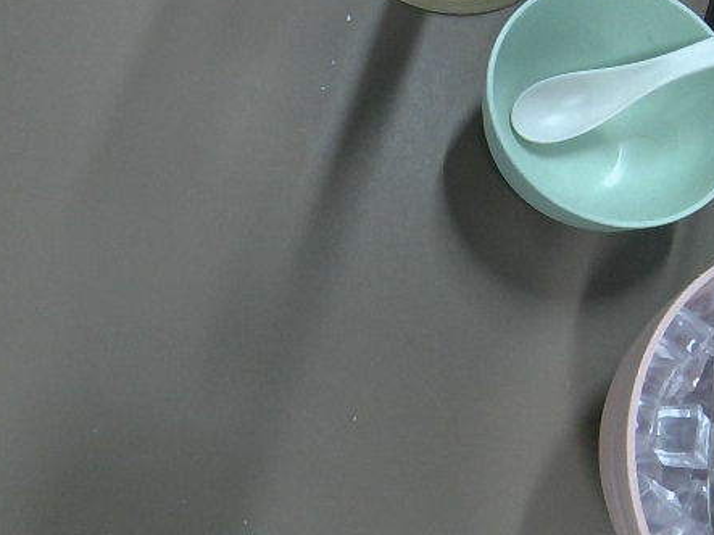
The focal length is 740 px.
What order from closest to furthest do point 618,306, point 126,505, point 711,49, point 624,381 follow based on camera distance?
1. point 624,381
2. point 126,505
3. point 711,49
4. point 618,306

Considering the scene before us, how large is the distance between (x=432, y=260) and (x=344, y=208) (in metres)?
0.056

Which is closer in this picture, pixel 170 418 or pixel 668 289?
pixel 170 418

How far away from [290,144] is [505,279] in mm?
139

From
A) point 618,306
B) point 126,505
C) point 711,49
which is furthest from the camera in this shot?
point 618,306

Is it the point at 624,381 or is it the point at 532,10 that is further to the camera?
the point at 532,10

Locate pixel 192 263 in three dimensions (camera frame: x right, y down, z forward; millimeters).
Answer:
(-87, -2, 390)

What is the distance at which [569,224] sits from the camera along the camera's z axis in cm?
40.3

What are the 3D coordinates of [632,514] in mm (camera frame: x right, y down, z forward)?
(112, 101, 306)

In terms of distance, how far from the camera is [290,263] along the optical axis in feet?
1.305

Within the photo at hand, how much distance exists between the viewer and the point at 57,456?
0.357m

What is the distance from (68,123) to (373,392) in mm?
218

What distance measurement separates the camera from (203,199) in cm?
40.0

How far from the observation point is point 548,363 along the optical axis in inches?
15.91

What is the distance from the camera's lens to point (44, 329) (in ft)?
1.217

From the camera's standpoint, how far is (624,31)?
0.418m

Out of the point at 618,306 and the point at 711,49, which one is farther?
the point at 618,306

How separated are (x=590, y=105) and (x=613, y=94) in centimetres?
1.2

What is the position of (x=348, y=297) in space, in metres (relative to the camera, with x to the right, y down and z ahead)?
(-0.004, 0.016, 0.398)

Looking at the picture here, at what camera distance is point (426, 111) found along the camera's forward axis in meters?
0.431

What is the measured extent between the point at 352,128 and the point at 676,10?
0.180 m

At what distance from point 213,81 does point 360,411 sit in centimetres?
19.9

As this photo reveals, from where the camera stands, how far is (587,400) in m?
0.402
